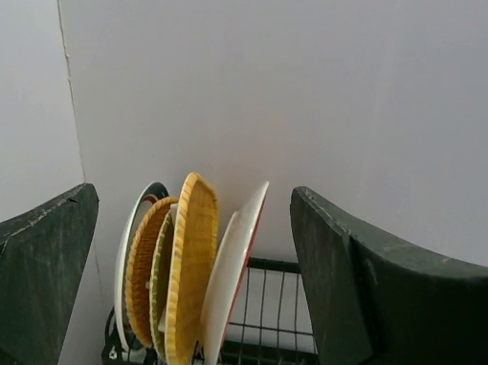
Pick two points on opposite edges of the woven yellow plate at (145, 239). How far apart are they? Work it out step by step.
Physical size ≈ 14.3 cm
Edge pixels: (134, 334), (158, 200)
Size in pixels = √((158 - 134)² + (334 - 200)²) = 136 px
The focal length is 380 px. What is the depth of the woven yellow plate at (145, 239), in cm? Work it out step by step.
Depth = focal length × physical size / size in pixels = 380 × 14.3 / 136 = 40.0 cm
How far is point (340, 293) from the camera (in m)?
0.09
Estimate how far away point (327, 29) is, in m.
0.41
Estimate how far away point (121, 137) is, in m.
0.51
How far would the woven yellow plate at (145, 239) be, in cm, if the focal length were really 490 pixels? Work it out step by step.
Depth = focal length × physical size / size in pixels = 490 × 14.3 / 136 = 51.5 cm
